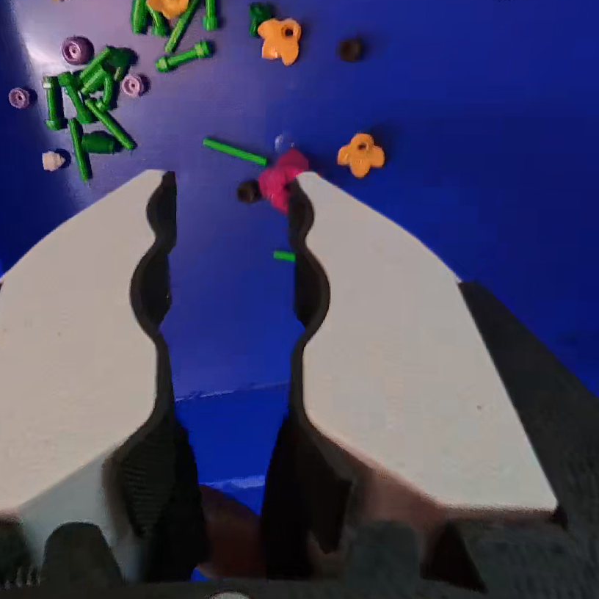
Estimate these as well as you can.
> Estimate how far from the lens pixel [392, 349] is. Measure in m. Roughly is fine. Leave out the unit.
0.09
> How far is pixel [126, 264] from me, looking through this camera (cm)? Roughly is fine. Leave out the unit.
9
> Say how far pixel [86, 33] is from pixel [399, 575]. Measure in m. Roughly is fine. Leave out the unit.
0.20
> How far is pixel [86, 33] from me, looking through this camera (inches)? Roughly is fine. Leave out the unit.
8
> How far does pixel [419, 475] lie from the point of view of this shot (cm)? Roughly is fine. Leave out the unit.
7
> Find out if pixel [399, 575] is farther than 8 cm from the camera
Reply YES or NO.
NO
